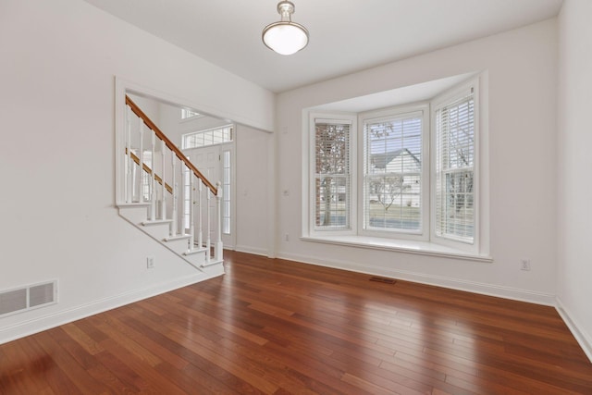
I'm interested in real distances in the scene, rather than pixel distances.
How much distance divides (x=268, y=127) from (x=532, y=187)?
11.7 feet

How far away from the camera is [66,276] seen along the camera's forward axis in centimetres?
233

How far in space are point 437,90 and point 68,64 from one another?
160 inches

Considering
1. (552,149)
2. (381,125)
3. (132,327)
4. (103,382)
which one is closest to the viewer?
(103,382)

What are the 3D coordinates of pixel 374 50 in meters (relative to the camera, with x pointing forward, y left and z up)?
(3.26, -0.95, 1.78)

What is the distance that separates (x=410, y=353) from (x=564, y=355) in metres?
1.06

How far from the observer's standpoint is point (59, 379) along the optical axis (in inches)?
63.8

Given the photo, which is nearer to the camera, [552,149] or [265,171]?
[552,149]

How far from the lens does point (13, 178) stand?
2078 mm

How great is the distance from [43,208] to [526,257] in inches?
179

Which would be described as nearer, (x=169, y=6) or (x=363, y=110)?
(x=169, y=6)

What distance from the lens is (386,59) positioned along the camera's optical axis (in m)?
3.49

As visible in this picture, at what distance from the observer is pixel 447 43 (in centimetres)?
308

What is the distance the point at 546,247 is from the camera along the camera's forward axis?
2707 millimetres

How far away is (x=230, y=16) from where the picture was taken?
8.62ft

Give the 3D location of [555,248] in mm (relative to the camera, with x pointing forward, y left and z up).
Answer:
(2670, -2574, -505)

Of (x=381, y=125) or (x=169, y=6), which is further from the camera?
(x=381, y=125)

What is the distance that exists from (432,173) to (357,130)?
1.38 metres

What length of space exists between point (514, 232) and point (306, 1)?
3.10 meters

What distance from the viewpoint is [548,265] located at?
106 inches

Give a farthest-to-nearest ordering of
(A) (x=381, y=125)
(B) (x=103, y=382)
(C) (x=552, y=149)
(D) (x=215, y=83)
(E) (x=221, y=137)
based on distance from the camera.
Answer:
(E) (x=221, y=137), (A) (x=381, y=125), (D) (x=215, y=83), (C) (x=552, y=149), (B) (x=103, y=382)

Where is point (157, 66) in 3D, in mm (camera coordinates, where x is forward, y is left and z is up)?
(2977, 1529, 1453)

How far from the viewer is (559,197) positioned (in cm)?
259
